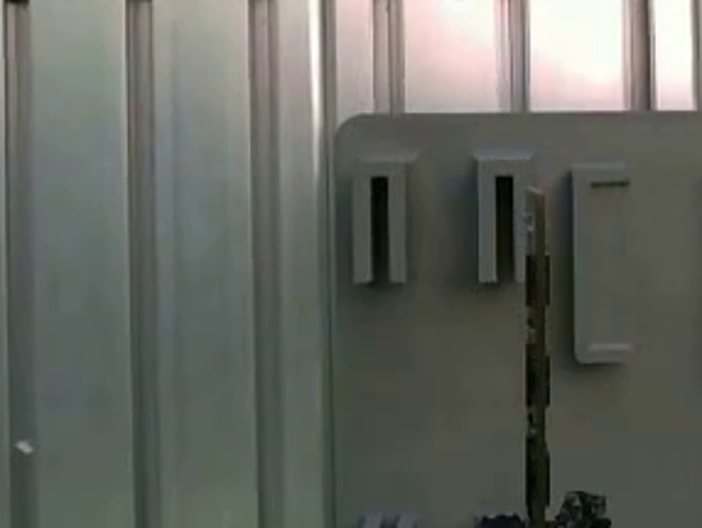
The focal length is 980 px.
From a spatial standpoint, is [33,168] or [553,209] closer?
[553,209]

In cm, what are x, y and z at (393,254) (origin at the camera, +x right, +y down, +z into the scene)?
(1.3, -0.3, 28.0)

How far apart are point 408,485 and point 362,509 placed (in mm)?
16

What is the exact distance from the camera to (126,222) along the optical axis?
0.317 m

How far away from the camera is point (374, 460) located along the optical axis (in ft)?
1.015

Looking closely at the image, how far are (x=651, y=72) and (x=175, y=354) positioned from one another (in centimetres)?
17.4

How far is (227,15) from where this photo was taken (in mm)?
307

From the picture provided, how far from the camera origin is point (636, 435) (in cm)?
29.8

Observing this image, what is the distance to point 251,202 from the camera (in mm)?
312

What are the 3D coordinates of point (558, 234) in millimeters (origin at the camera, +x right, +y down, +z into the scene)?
(62, -9, 289)

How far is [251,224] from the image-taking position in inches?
12.30

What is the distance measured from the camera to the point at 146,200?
31.6cm

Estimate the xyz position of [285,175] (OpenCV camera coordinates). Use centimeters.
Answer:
(-2.0, -2.8, 31.0)

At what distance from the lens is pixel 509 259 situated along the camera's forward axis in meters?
0.288

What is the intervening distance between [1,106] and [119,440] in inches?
4.40

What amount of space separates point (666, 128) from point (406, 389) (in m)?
0.113

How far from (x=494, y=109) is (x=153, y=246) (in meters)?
0.116

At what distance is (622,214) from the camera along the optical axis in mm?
284

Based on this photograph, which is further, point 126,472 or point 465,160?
point 126,472

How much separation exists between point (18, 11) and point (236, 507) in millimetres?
172

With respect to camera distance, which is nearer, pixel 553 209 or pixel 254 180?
pixel 553 209
